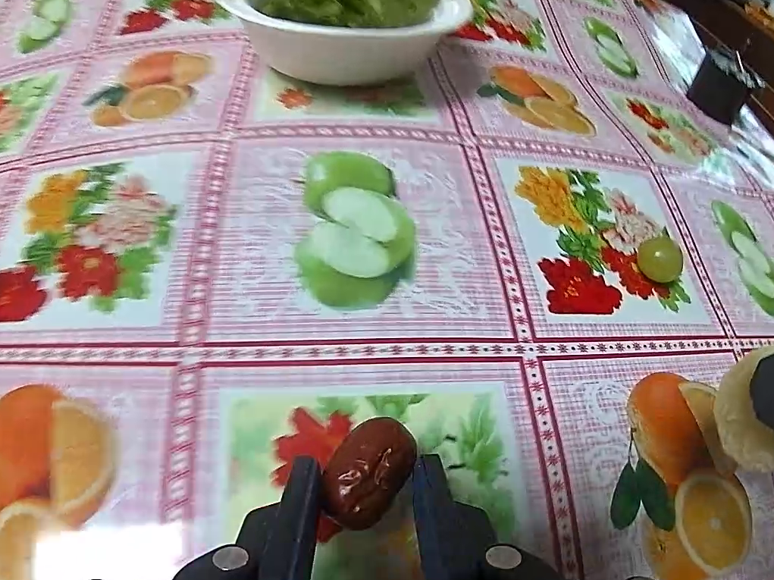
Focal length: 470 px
<question>Let me check the distance from the red date located at x=369, y=484 to the worktop located at x=236, y=322. In centimeters, please.</question>
<answer>Approximately 8.1 centimetres</answer>
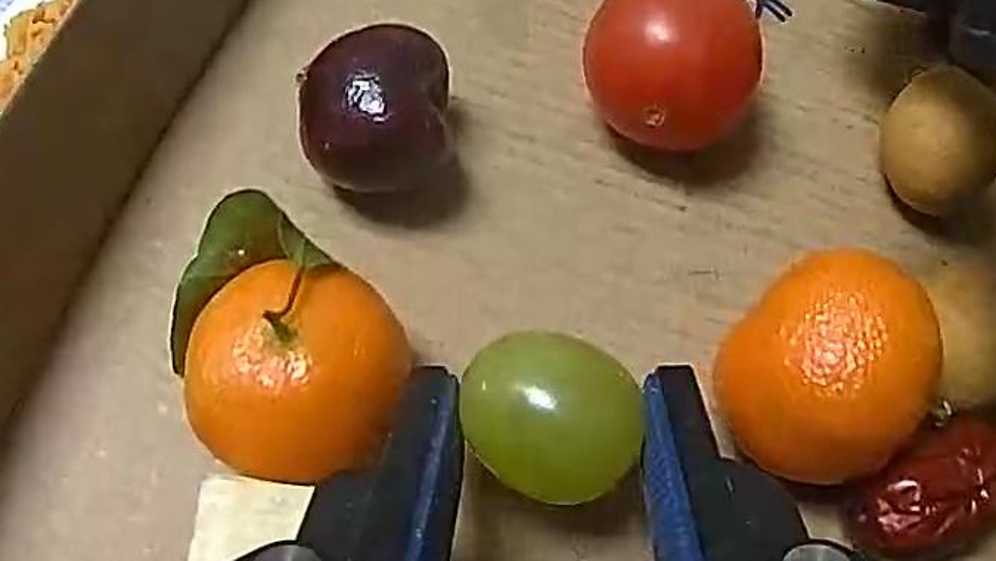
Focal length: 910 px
<question>Let me check the distance from the dark plum located at x=374, y=108 to the tomato located at x=672, y=59. In centimeters, please.</question>
<answer>Approximately 5.0 centimetres</answer>
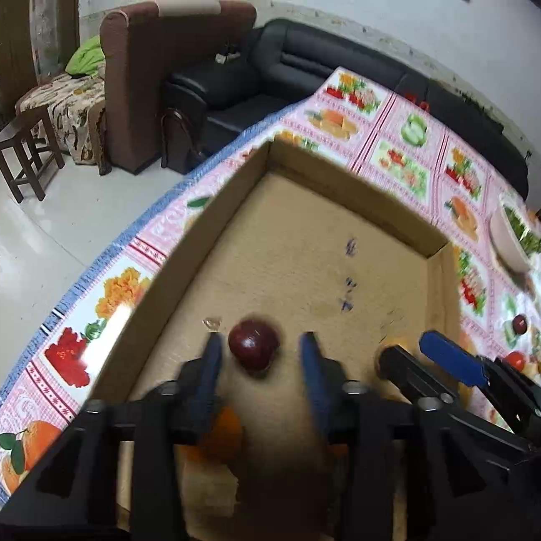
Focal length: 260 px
<question>Let me check the distance from the shallow cardboard box located at x=432, y=250 to the sofa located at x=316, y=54. In centimeters, please.</question>
<answer>Approximately 134.6 centimetres</answer>
